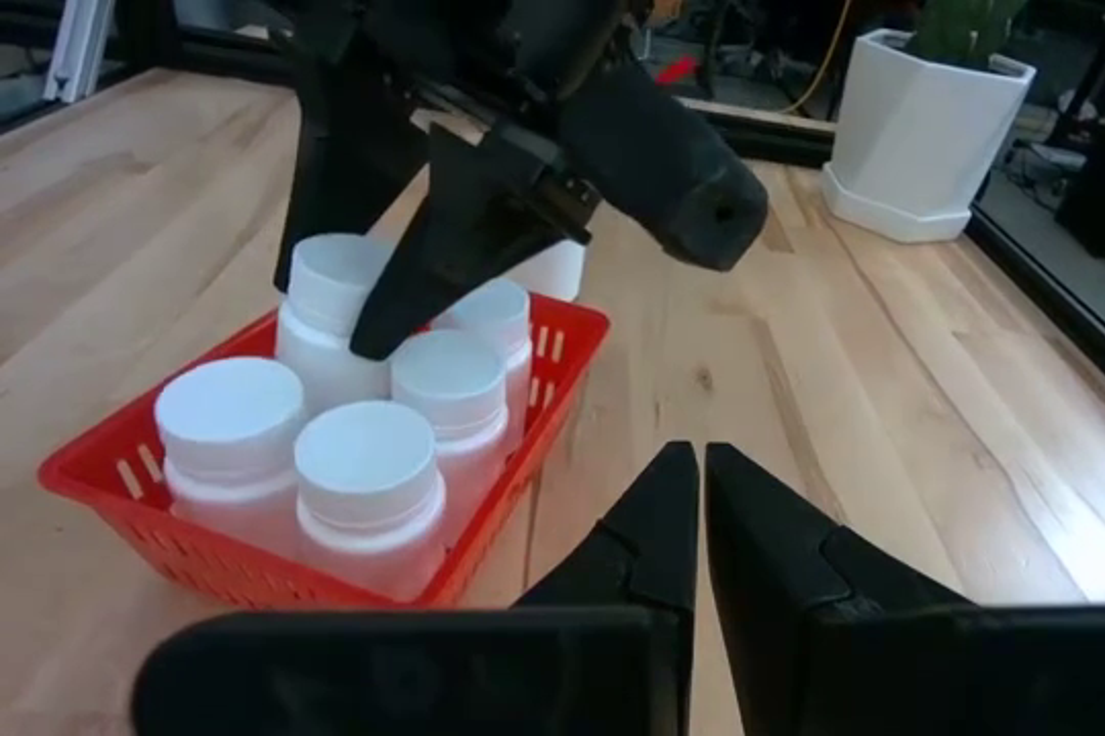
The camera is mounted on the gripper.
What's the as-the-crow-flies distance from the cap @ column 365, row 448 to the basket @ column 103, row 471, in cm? 7.2
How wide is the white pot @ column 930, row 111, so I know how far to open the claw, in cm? 12.5
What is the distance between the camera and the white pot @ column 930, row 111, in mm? 493
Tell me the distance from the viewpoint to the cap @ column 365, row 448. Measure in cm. 17.9
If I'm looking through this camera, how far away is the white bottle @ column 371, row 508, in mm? 167
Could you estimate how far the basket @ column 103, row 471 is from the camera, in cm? 17.9
